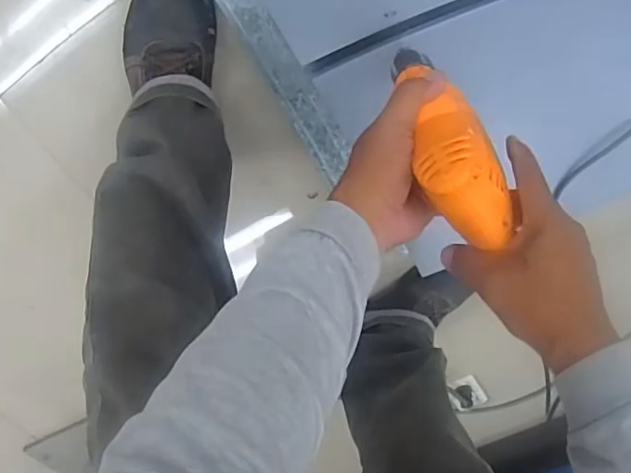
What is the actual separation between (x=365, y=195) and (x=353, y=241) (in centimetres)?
3.7

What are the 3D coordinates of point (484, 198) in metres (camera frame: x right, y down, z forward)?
(0.115, -0.028, 0.383)

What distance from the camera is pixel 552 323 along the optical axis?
35.2 centimetres

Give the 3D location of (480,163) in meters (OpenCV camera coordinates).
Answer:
(0.115, -0.054, 0.390)

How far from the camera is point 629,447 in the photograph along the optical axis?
0.296 m

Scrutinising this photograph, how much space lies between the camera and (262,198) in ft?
2.725

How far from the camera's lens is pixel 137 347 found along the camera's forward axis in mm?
409

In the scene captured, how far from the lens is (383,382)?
31.96 inches

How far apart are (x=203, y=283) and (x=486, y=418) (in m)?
0.878

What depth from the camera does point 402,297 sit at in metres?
0.912

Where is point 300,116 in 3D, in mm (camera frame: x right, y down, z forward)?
(-20, -156, 734)

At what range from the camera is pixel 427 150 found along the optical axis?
41.1cm

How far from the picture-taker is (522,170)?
15.92 inches

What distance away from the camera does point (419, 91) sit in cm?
41.9
